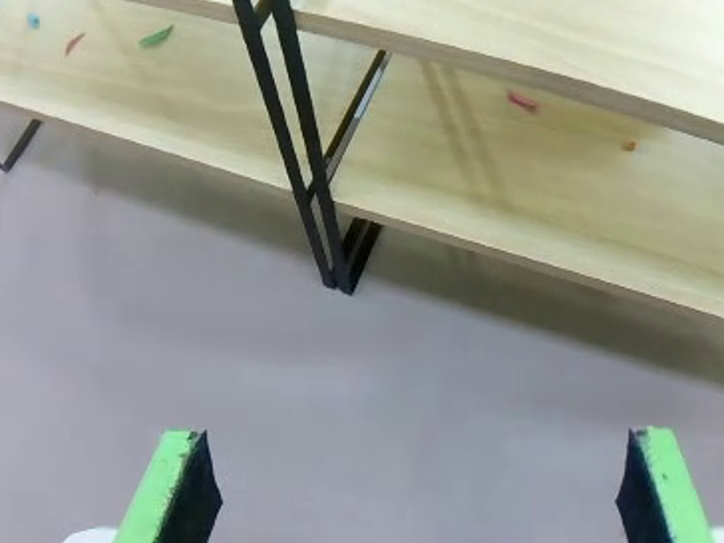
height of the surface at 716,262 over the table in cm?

15.9

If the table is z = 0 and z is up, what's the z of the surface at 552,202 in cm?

15.9

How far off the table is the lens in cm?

58.7

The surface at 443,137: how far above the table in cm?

15.9

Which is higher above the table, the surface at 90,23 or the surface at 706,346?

surface at 90,23

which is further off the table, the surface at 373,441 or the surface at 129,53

surface at 129,53

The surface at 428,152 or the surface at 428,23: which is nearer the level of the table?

surface at 428,152

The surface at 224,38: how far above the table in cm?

15.7

